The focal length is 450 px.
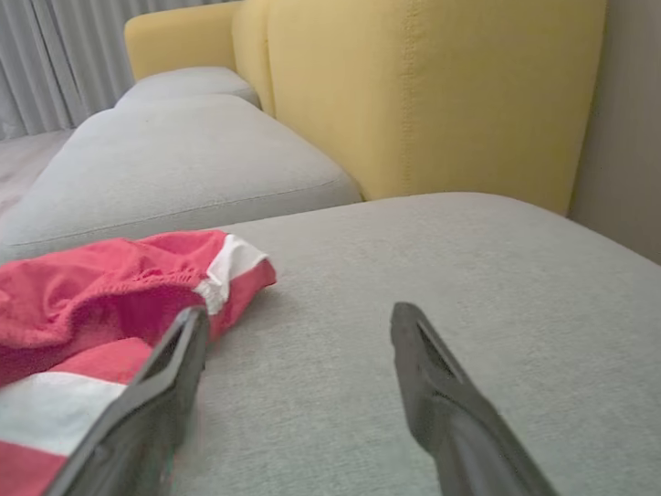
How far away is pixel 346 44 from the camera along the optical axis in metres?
0.764

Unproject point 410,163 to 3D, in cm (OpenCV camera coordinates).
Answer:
(11.3, -11.9, 66.6)

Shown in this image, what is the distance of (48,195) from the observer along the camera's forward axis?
68.3cm

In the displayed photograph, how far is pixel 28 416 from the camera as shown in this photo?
19.1cm

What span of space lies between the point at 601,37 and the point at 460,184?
0.261 m

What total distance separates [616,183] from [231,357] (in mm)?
658

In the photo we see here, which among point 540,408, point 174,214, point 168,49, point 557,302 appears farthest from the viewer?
point 168,49

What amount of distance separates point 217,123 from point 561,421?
94.4 cm

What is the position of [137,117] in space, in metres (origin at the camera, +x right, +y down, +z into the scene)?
(-0.487, -0.329, 1.124)

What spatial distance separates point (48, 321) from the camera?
0.788 ft

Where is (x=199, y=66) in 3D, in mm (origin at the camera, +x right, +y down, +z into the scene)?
(-773, -1066, 2670)

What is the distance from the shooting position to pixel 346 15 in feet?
2.455

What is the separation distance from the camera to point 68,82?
3238 mm

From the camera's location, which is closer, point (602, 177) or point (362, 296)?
point (362, 296)

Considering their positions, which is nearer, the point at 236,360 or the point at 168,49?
the point at 236,360

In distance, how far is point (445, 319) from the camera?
300 millimetres

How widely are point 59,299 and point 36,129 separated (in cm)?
378.0

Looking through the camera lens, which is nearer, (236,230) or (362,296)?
(362,296)

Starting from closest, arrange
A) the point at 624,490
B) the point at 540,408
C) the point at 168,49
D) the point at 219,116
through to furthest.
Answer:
the point at 624,490
the point at 540,408
the point at 219,116
the point at 168,49

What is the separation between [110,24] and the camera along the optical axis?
3179 mm

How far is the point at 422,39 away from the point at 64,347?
547 millimetres

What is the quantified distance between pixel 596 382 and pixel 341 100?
672 mm

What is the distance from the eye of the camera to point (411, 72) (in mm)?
617
